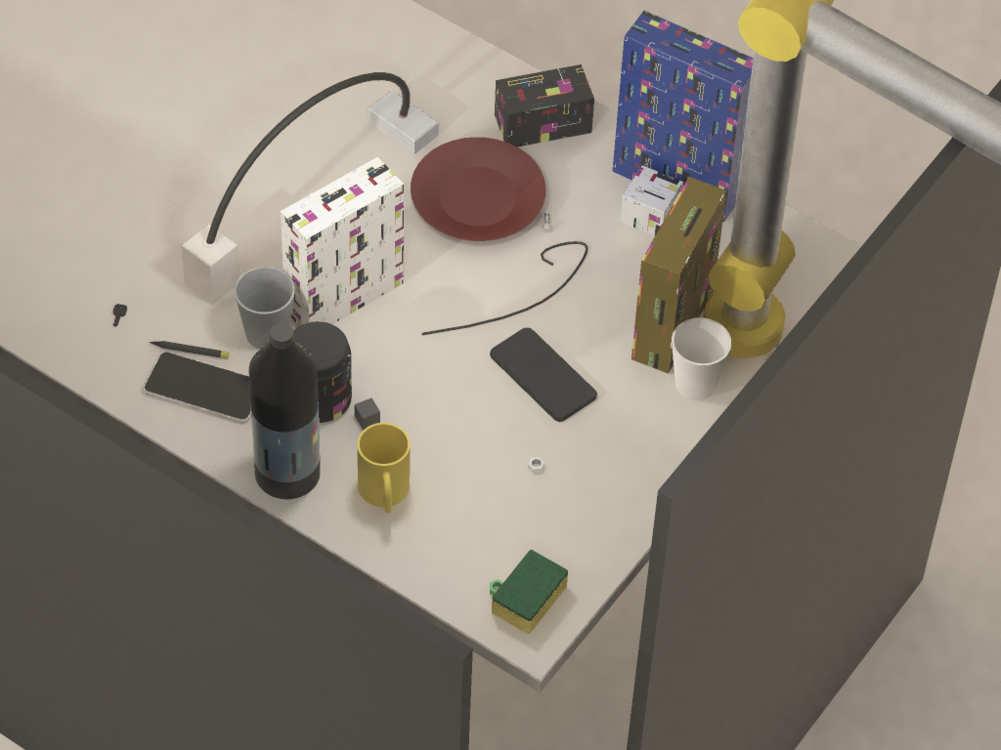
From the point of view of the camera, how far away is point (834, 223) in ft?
17.994

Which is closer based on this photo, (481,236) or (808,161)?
(481,236)

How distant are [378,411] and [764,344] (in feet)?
1.784

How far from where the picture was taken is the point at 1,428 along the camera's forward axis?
408.7cm

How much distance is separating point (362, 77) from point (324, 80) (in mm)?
313

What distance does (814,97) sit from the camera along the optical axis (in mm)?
5656

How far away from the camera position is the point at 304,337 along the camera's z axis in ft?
14.008

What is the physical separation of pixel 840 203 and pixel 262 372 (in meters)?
1.719

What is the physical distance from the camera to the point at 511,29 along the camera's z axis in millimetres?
5731

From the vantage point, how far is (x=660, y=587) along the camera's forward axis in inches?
147.17

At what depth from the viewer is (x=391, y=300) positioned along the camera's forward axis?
4466mm

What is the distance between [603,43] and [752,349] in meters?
1.438

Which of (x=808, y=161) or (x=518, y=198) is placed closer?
(x=518, y=198)

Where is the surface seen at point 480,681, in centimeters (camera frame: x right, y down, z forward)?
(-3.1, 47.2, 491.9)

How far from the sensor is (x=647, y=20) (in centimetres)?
440.3

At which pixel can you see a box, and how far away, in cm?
(344,243), 431.5 cm

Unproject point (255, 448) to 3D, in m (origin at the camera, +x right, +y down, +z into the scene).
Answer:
(-0.323, 0.097, 4.208)

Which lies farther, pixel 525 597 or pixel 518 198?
pixel 518 198
